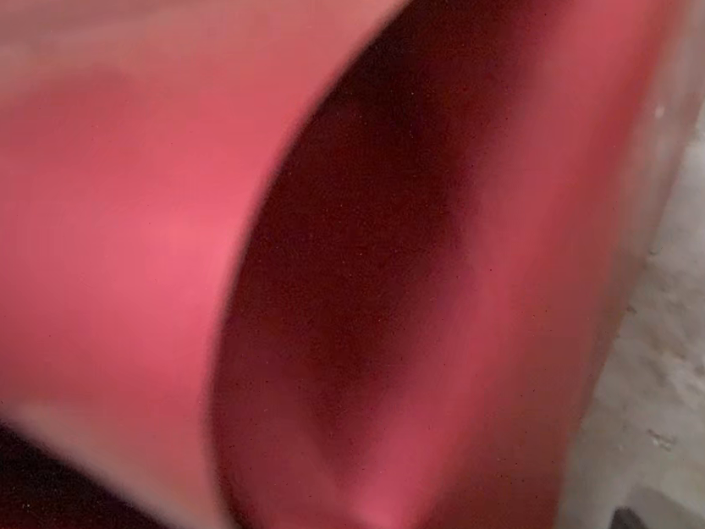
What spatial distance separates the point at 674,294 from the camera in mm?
112

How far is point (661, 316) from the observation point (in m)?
0.111

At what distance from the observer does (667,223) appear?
12.0 centimetres

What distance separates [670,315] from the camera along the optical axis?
110 millimetres

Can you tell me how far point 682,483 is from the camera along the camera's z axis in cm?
9.6

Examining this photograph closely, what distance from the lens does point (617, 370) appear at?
0.358ft
